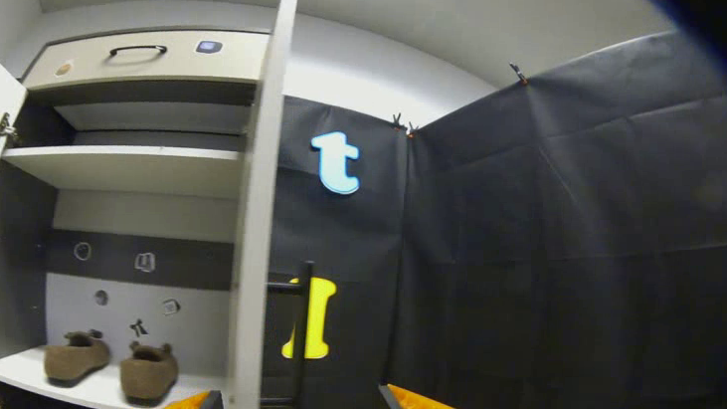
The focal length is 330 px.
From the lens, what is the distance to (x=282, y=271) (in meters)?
1.045

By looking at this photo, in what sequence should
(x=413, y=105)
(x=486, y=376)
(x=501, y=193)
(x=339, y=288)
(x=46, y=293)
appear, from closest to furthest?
(x=46, y=293), (x=486, y=376), (x=501, y=193), (x=339, y=288), (x=413, y=105)

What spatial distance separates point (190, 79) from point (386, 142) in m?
1.009

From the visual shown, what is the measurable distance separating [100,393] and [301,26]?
220.9 cm

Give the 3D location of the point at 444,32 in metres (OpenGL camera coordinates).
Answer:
(0.723, 1.570, -2.134)

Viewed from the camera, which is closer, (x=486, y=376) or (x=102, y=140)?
(x=102, y=140)

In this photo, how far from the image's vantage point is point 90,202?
53.1 cm

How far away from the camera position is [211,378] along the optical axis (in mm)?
482

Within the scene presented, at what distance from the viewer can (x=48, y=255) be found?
17.55 inches

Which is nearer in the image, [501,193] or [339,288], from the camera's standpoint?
[501,193]

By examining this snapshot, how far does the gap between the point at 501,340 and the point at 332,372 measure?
0.631 metres

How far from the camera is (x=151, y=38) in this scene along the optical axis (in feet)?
1.479

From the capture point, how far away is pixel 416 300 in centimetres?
112.8

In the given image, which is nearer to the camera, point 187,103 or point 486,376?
point 187,103

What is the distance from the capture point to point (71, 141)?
544mm

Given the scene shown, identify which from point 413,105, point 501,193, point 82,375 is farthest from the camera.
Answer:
point 413,105

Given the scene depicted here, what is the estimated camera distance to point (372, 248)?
1207 mm

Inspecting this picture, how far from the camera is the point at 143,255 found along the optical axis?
21.80 inches

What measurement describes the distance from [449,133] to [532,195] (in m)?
0.491

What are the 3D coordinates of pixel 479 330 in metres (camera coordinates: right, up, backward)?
(0.379, -0.416, -0.861)

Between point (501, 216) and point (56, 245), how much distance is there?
48.08 inches

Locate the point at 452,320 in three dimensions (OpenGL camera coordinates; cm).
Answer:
(31.2, -42.0, -96.3)

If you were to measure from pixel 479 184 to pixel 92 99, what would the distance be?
1118mm
